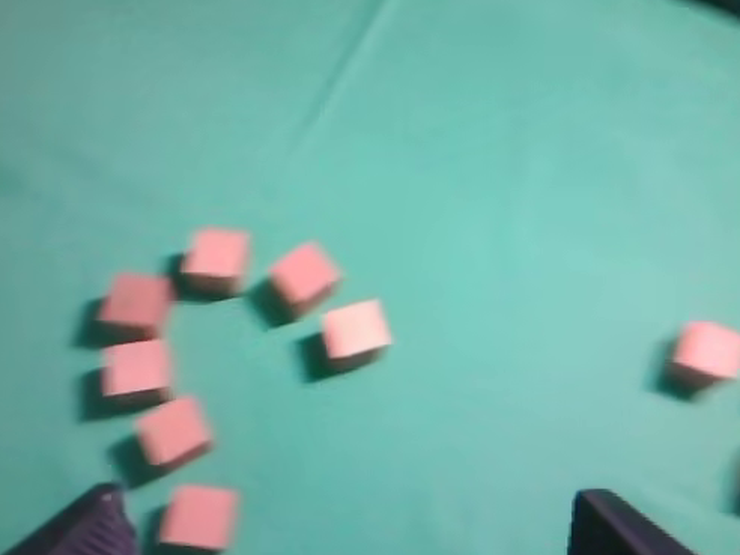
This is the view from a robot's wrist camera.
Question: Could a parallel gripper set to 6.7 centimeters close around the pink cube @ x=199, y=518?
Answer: yes

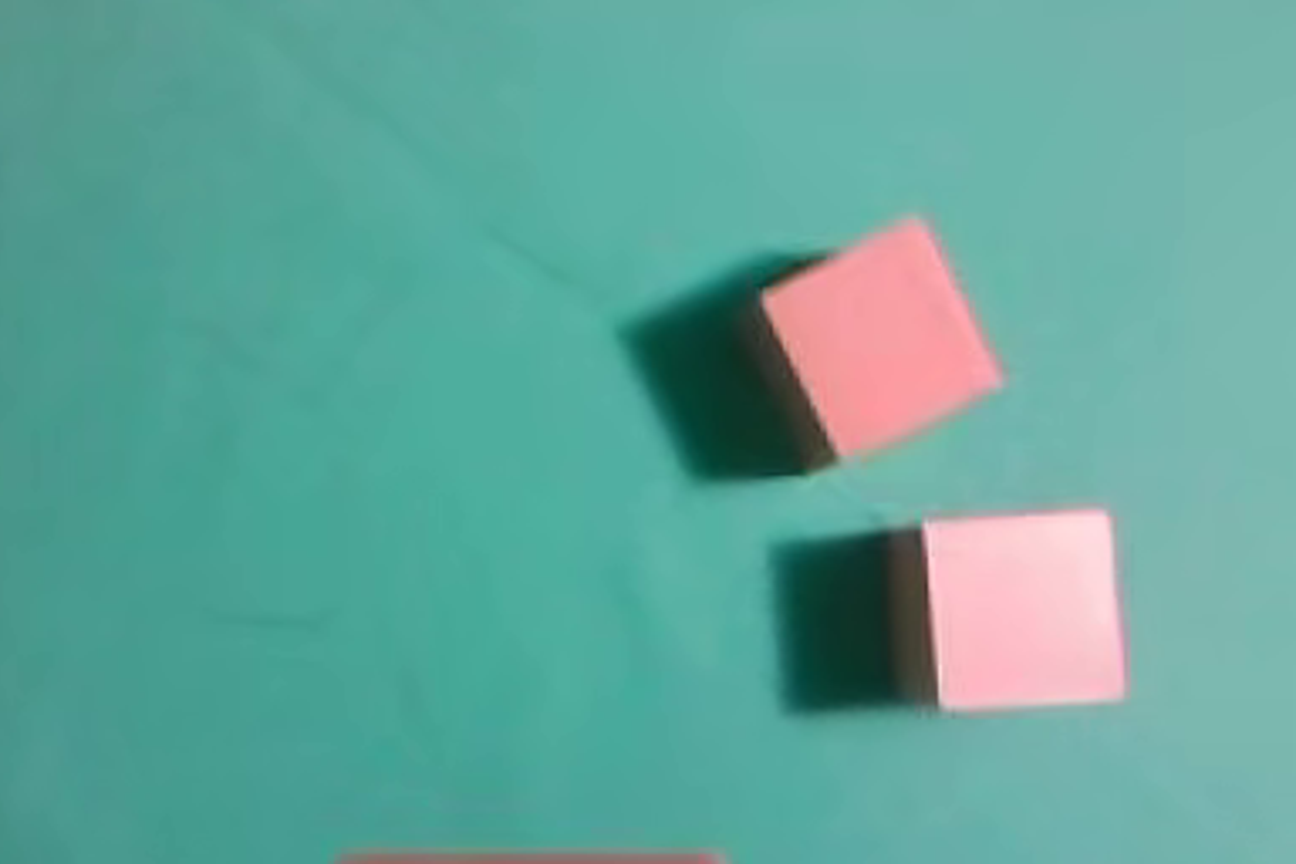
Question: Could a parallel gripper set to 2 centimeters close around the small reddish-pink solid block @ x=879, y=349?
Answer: no

